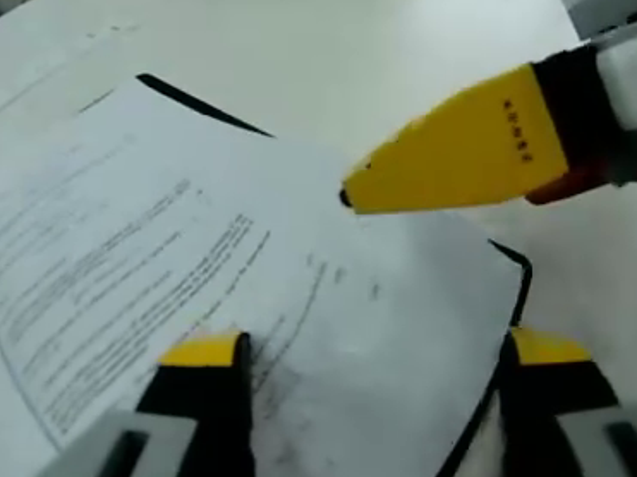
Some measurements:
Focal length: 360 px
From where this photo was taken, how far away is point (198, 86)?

10.0 in

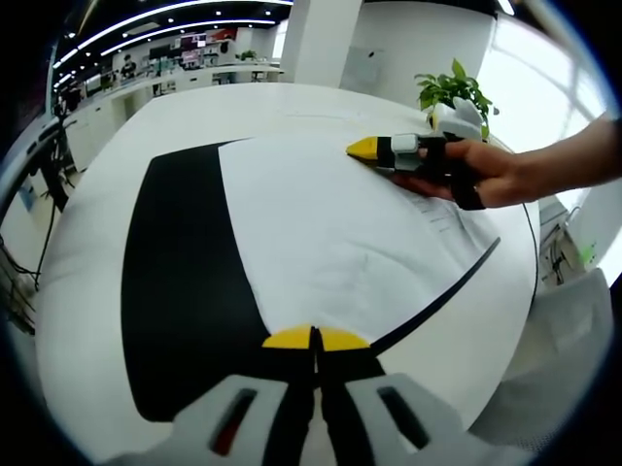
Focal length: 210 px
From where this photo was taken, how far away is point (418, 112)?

44.0 in

